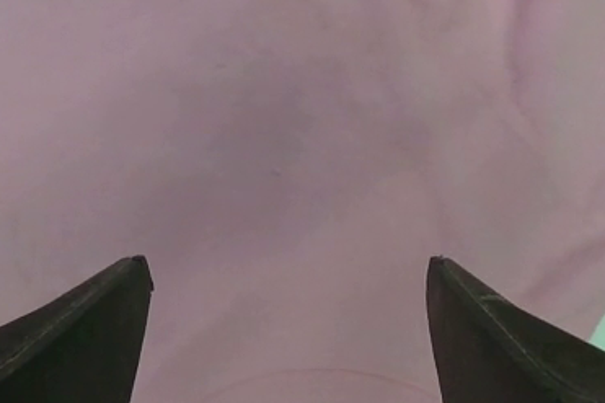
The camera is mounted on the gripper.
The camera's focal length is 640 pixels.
What's the approach distance from the fingertips to the pink fabric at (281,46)?
11.5 centimetres.
Sideways adjustment for the pink fabric?
0.5 centimetres left.
